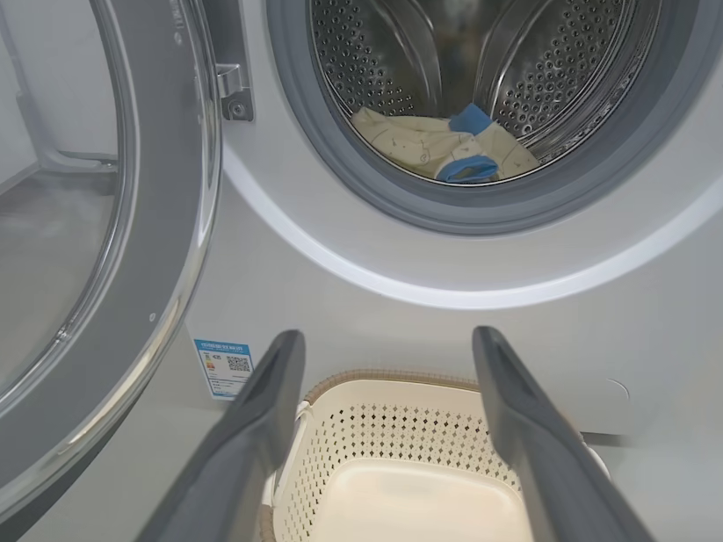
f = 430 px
3D dist the point at [50, 348] to the point at [668, 42] (centimeters) = 40
far object the point at [403, 412] vs the point at [50, 348] = point at [403, 412]
3D distance between the point at [492, 509] and the point at [635, 59] (centimeters) = 42
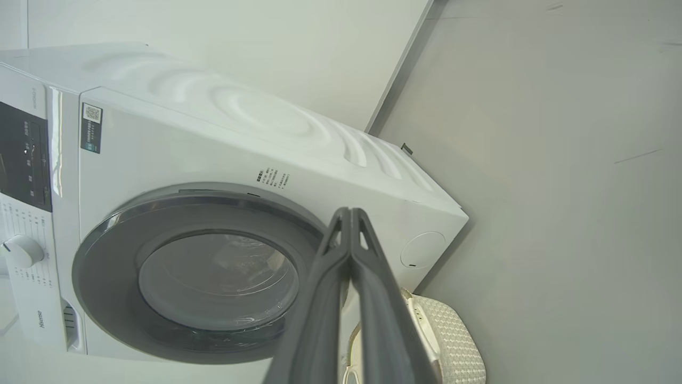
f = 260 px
3D dist the point at [276, 56] to the point at [388, 166] (centimeters) = 52
far object the point at [388, 166] vs the point at [152, 151] = point at [388, 166]
3D distance between the point at [327, 54] and the point at [610, 266] (centimeters) = 83
